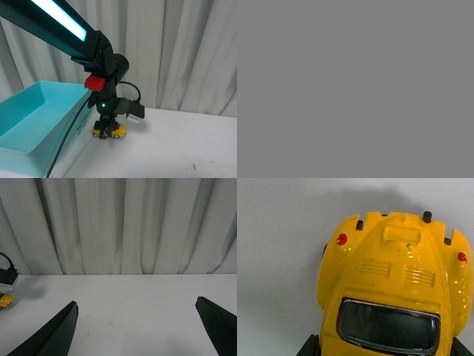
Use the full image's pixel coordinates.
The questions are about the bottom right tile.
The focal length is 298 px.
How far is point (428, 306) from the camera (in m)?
0.075
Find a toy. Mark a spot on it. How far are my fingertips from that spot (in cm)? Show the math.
Where the fingertips would meet: at (373, 336), depth ≈ 10.2 cm
Toy: at (385, 344), depth ≈ 7.4 cm
Ahead = object depth - fingertip depth = 7.4 - 10.2 = -2.8 cm
Right of the fingertips ≈ 0.1 cm
Down from the fingertips ≈ -0.4 cm
Total distance = √(ahead² + right² + down²) = √((-2.8)² + 0.1² + (-0.4)²) = 2.8 cm
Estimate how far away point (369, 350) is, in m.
0.074
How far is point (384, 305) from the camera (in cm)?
7.5
